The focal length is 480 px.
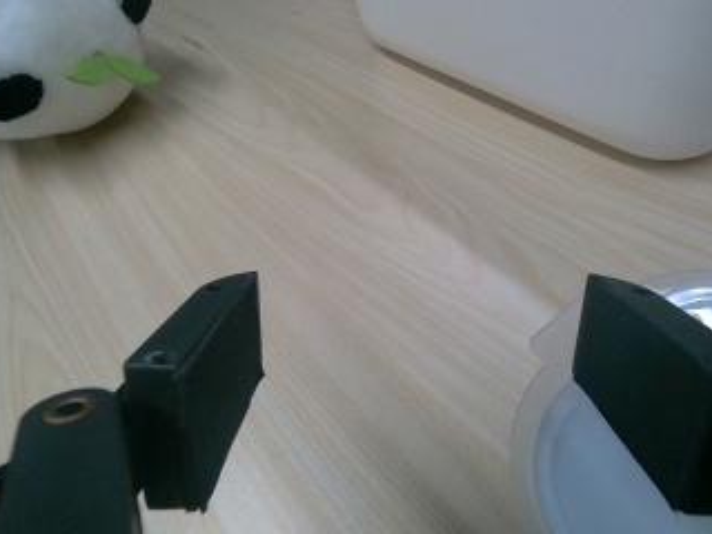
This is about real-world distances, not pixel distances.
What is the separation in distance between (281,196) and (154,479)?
7.89 inches

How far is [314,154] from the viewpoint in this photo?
27.5 cm

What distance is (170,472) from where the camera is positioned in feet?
0.23

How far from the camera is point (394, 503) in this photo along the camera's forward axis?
5.91 inches

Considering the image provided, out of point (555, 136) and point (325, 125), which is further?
point (325, 125)

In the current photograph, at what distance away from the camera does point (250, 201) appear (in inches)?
10.25

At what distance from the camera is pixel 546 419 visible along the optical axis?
0.362ft

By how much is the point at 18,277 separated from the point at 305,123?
0.590 ft

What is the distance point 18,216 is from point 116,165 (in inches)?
2.54

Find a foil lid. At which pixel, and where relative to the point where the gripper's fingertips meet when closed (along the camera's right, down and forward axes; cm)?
(584,461), offset (3.9, 3.5, -0.6)

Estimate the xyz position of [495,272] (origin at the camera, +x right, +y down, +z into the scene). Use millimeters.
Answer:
(57, 2, 196)

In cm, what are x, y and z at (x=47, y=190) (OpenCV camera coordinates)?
(-19.7, -4.9, 31.3)

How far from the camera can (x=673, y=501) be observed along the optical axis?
0.07m

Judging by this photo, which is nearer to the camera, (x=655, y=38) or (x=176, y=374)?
(x=176, y=374)

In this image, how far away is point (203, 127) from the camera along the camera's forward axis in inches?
12.61

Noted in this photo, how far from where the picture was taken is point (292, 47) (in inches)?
14.40

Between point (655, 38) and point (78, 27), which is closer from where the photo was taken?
point (655, 38)

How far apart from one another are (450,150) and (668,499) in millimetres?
204
